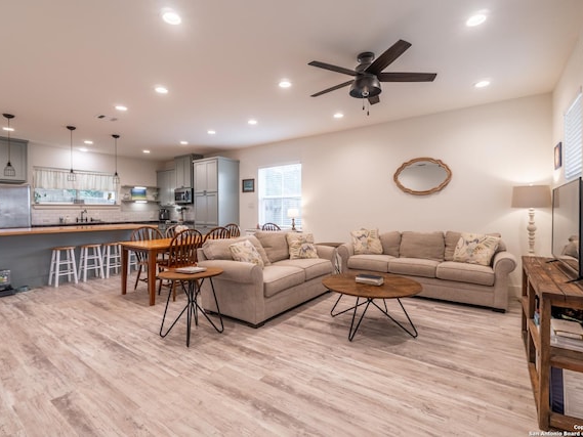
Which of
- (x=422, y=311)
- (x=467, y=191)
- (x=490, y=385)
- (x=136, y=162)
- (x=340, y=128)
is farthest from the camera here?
(x=136, y=162)

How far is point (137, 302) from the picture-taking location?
389 centimetres

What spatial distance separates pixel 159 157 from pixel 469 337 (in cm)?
797

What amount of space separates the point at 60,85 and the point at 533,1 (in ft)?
15.2

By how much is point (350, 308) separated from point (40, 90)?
15.0 feet

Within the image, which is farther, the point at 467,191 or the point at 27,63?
the point at 467,191

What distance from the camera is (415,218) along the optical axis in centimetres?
488

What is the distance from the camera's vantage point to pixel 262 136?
19.5 ft

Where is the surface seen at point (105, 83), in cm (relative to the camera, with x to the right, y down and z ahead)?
(-216, -157, 343)

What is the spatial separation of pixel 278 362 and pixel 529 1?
10.7 feet

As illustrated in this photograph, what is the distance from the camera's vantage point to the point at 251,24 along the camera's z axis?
7.81 feet

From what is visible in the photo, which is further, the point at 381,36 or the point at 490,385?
the point at 381,36

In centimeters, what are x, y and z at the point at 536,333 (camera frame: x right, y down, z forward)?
(163, 76, 200)

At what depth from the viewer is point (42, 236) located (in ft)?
15.7

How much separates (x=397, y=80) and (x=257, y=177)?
4411 millimetres

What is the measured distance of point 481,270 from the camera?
140 inches

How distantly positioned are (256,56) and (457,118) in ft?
10.7

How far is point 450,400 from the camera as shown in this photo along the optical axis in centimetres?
188

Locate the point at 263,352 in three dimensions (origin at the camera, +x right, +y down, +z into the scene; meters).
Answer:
(-0.23, 1.13, 2.50)

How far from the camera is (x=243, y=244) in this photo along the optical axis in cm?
349

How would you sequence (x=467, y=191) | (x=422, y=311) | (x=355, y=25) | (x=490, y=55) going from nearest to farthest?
(x=355, y=25) → (x=490, y=55) → (x=422, y=311) → (x=467, y=191)

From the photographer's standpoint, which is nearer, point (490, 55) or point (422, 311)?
point (490, 55)

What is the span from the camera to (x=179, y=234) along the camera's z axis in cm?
392
